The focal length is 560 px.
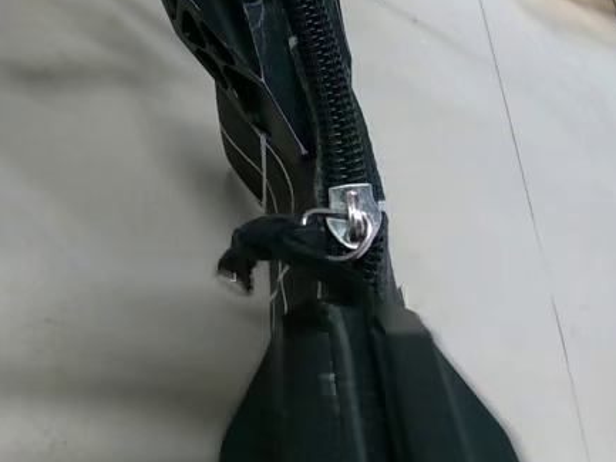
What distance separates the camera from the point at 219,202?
8.29 inches

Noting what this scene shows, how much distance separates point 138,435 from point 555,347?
0.732 feet

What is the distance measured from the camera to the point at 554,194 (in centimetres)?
34.9

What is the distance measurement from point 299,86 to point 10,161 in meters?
0.132

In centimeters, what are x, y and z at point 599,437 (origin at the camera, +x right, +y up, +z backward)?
(15.1, -10.7, -28.7)

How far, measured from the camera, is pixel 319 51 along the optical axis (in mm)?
90

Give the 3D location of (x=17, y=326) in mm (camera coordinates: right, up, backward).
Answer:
(-88, -29, -164)

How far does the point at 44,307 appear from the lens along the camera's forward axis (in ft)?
0.559

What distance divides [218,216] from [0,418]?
0.097 metres

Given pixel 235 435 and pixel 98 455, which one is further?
pixel 98 455

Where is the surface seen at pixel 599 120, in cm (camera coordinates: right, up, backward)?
(21.1, 8.0, -41.4)

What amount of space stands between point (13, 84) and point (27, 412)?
0.366 ft

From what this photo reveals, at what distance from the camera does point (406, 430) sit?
6.0cm

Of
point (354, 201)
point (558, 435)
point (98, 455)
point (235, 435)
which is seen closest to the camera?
point (235, 435)

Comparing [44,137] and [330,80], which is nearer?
[330,80]

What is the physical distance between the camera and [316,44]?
0.090m

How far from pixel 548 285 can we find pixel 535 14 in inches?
8.73

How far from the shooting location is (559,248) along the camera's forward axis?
13.05 inches

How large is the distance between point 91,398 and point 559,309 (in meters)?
0.250

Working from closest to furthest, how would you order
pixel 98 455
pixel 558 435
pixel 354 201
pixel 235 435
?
pixel 235 435 < pixel 354 201 < pixel 98 455 < pixel 558 435

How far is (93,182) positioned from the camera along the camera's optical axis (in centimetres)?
19.3

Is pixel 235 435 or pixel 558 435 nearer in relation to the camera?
pixel 235 435

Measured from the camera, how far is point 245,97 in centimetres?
9.9
